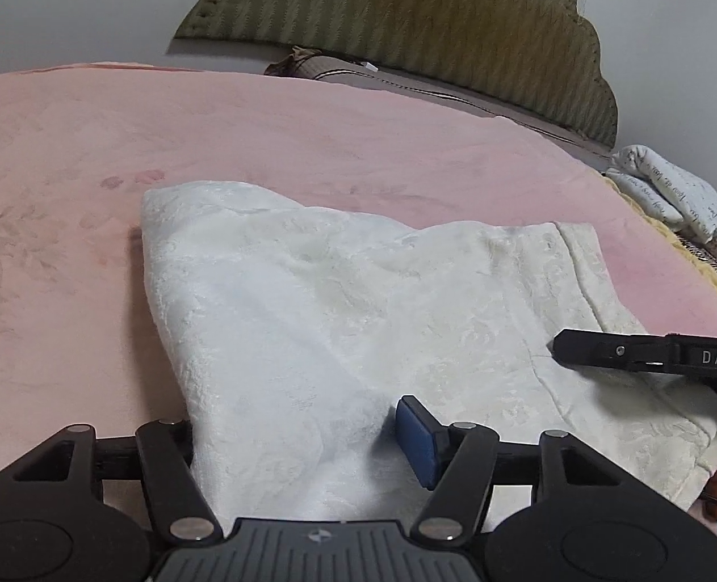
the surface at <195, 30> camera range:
107.4 centimetres
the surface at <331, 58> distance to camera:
117.0 centimetres
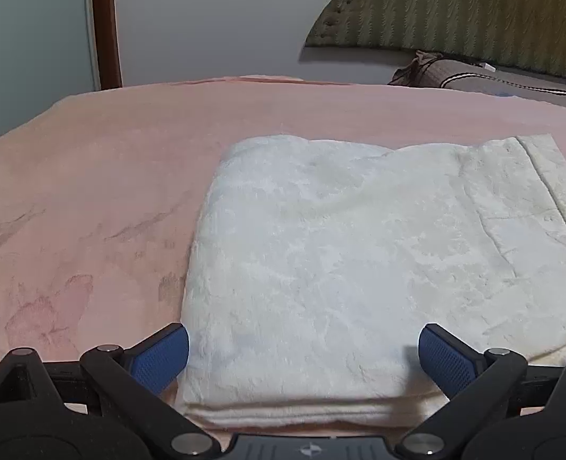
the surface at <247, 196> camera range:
23.1 centimetres
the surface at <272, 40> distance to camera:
127.8 centimetres
